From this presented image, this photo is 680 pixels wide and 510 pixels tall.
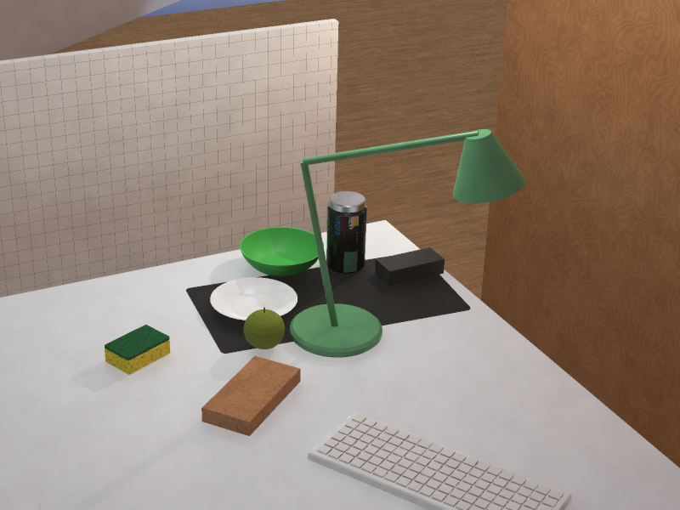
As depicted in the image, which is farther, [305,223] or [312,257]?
[305,223]

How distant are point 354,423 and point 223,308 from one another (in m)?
0.412

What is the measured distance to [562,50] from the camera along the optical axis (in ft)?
7.780

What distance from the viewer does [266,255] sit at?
2.415 m

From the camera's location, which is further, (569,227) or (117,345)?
(569,227)

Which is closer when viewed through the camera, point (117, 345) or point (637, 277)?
point (117, 345)

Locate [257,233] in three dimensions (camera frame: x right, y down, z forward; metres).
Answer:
(-0.156, -0.041, 2.418)

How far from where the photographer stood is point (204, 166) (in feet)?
8.636

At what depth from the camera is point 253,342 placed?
6.917 feet

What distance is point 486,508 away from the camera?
5.766 ft

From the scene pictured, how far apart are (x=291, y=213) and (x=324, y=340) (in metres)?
0.697

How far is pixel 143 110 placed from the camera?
2516mm

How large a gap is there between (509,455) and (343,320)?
16.73 inches

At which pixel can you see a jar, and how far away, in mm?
(346, 232), 2329 mm

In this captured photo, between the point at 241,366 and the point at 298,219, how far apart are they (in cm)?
76.0

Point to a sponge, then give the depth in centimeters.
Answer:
[137, 349], 206.1 centimeters

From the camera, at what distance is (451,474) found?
1.818 m

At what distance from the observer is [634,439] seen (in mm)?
1933

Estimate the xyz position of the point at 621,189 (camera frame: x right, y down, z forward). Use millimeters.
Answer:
(504, -116, 2290)
